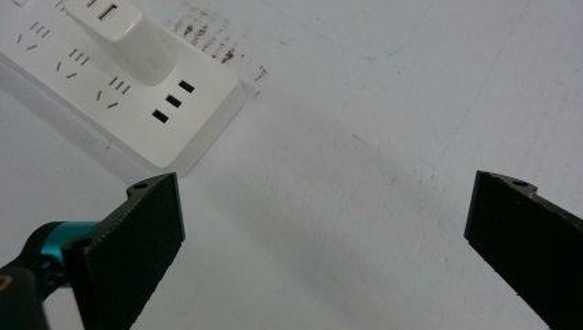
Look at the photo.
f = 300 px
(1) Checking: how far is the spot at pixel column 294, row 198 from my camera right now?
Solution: 8.5 inches
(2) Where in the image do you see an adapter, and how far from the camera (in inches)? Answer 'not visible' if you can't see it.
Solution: column 120, row 37, 6.6 inches
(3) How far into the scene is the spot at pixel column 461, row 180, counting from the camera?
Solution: 8.6 inches
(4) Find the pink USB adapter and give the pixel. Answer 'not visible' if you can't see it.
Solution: not visible
